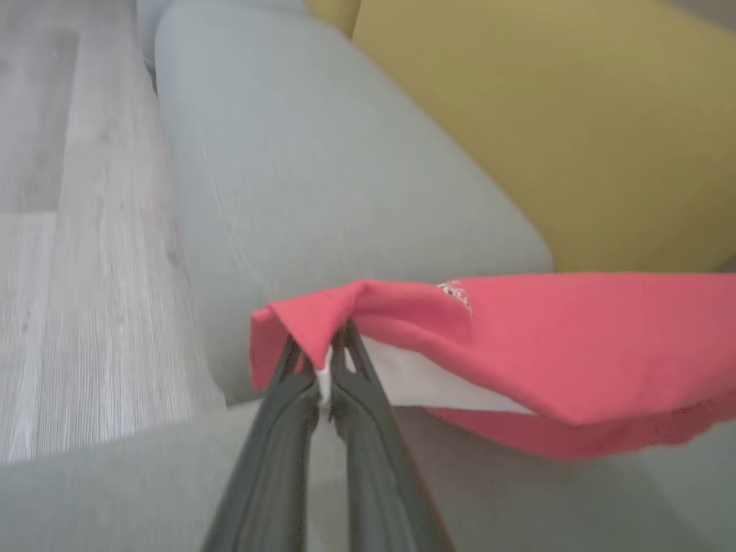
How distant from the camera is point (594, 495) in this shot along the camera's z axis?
32.8 cm

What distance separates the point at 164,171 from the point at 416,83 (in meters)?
0.738

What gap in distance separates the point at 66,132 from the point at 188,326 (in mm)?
797

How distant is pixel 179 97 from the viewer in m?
0.716

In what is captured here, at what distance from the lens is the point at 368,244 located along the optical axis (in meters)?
0.505

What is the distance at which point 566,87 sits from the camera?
69.8 cm

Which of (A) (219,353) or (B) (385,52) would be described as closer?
(A) (219,353)

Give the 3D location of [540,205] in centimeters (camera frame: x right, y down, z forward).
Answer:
(32.0, -13.1, 74.8)

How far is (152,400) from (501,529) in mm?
581

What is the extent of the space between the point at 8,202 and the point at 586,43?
1.236 m

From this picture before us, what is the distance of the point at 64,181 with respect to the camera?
2.877ft

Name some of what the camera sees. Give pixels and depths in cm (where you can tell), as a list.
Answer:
- garment (560,345)
- yellow cushion (560,115): 70.8 cm

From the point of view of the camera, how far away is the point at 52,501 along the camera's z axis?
0.717 feet

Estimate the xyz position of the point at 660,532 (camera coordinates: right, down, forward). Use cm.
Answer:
(24.7, 21.6, 32.1)

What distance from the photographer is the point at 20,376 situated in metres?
0.555

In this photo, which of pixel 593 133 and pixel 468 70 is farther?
pixel 468 70

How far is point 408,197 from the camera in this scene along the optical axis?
0.595 m

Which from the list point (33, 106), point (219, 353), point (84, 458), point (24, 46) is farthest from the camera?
point (24, 46)
